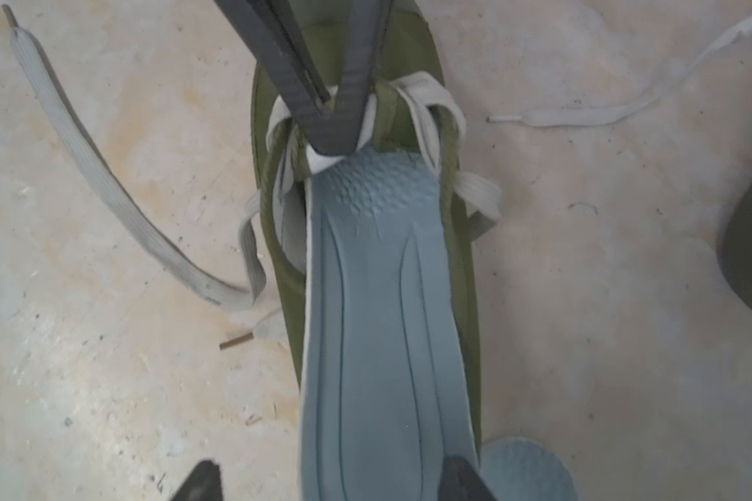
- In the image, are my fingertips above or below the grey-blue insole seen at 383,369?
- below
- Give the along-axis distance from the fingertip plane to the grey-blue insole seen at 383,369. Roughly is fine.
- 5 centimeters
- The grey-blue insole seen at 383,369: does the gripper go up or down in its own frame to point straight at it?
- down
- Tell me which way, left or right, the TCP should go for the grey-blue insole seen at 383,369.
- right
